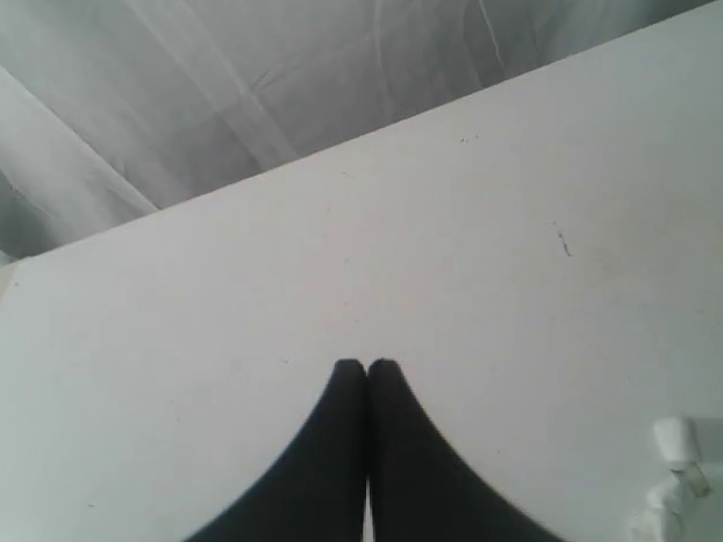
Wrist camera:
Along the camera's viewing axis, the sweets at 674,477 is 357mm out.
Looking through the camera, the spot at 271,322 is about 582mm away.
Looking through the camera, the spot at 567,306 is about 469mm away.
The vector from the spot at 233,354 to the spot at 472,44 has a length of 495mm.
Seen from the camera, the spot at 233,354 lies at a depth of 576mm.
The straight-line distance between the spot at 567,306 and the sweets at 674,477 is 149mm.
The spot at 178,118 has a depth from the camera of 816mm.
